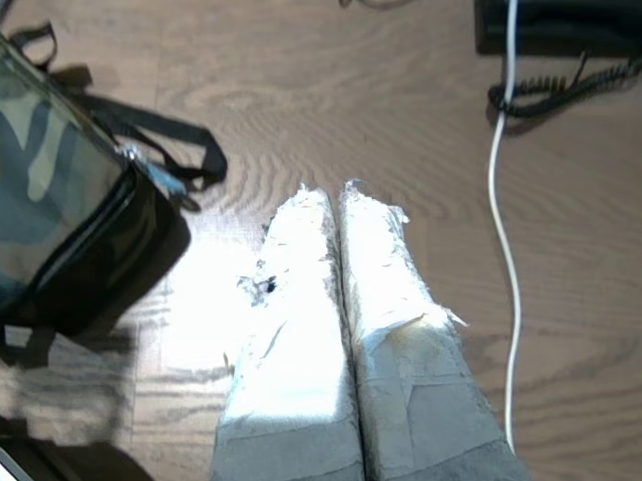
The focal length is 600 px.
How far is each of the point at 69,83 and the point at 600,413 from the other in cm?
75.0

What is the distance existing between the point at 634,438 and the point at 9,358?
0.72m

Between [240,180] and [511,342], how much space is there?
0.37 metres

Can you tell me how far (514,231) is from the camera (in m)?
0.72

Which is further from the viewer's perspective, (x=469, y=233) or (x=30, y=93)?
(x=469, y=233)

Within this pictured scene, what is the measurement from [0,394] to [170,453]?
208mm

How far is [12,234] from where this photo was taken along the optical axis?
1.691 feet

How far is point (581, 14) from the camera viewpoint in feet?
2.35

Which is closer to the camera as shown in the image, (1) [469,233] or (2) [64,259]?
(2) [64,259]

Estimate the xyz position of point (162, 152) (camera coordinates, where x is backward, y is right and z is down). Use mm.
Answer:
(-713, -194, -107)

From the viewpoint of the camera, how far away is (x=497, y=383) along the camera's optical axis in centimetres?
68.8

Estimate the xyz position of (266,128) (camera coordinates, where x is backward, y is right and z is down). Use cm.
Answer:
(-74.1, -6.9, -13.9)

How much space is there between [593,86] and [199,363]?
22.53 inches

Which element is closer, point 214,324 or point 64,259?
point 64,259

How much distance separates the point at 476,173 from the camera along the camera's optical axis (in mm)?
741

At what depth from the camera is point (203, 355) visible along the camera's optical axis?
67.7 centimetres

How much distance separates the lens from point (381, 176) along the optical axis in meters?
0.73

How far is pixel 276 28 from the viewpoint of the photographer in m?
0.77

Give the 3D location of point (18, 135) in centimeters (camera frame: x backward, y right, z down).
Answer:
(-54.0, -28.4, -9.9)

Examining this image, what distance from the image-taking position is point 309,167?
0.73 meters

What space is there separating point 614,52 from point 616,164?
13.8 cm
